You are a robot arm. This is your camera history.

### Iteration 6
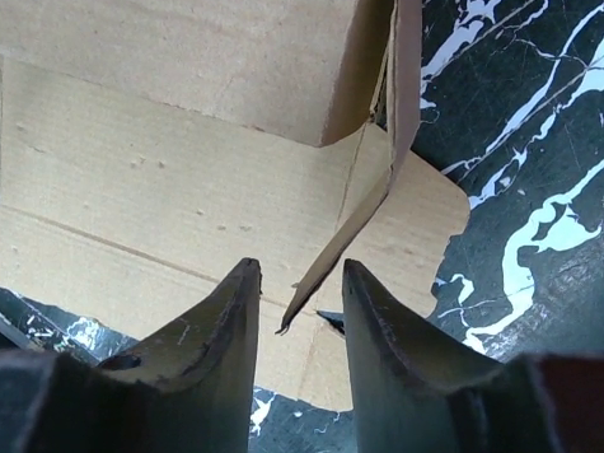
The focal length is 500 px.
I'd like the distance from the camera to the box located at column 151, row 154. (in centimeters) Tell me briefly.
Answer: Estimated at 22.0 centimeters.
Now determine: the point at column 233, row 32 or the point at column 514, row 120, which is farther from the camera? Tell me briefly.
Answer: the point at column 514, row 120
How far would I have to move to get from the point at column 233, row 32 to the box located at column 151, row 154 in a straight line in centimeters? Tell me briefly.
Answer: Roughly 12.7 centimeters in a straight line.

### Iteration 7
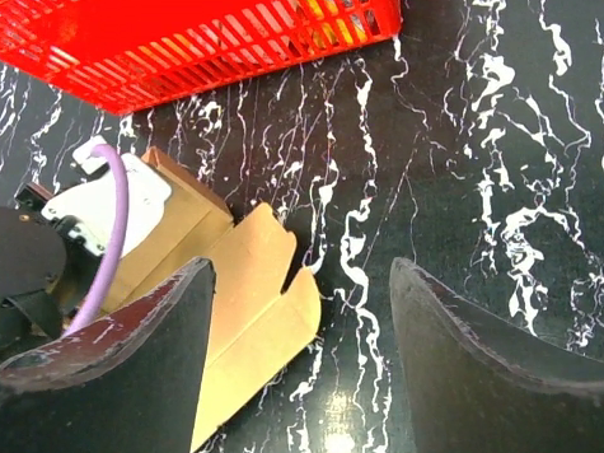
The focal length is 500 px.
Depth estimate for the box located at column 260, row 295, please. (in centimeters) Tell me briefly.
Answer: Looks like 43.6 centimeters.
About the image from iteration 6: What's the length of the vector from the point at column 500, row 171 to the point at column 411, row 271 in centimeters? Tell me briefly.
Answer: It comes to 5.3 centimeters.
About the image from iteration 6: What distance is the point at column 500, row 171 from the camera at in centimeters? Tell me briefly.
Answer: The camera is 18.6 centimeters from the point at column 500, row 171.

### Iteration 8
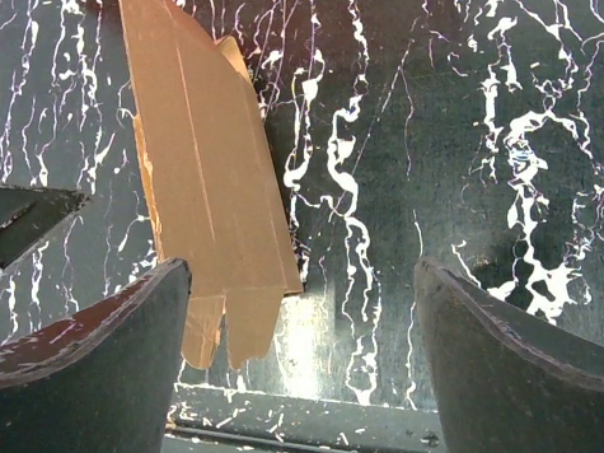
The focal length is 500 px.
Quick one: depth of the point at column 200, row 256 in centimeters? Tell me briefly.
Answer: Approximately 26.1 centimeters.
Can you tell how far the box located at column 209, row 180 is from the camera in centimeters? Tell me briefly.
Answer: Close to 29.3 centimeters.
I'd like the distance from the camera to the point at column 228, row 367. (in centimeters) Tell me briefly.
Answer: That's 42.5 centimeters.
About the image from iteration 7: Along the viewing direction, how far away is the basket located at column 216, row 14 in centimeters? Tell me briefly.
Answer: 44.8 centimeters or so.
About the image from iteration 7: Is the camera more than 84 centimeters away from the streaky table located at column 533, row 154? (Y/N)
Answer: N
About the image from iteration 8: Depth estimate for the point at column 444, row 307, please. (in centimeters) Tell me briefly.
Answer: The depth is 11.9 centimeters.
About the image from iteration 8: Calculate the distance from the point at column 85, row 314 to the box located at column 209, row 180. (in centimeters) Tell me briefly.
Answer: ~19.6 centimeters
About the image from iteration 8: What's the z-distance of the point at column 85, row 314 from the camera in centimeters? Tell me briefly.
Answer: 10.2 centimeters or so.
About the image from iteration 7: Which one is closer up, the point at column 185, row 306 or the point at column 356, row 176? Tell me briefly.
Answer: Pretty sure it's the point at column 185, row 306.
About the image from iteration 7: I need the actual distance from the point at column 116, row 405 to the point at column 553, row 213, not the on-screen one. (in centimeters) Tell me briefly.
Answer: They're about 37.6 centimeters apart.
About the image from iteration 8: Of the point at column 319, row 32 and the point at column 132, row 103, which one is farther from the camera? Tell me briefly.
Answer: The point at column 132, row 103 is further.
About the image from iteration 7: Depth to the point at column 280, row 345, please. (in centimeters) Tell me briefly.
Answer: Around 41.3 centimeters.
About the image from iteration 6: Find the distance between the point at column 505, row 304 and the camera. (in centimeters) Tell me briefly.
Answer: Depth: 20.2 centimeters.
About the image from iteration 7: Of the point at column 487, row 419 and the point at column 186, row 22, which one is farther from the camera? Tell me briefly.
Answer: The point at column 186, row 22.
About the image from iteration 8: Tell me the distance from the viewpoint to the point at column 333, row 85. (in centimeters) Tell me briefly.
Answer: About 41.2 centimeters.
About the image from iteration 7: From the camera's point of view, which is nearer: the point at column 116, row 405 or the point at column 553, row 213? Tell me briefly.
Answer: Going with the point at column 116, row 405.
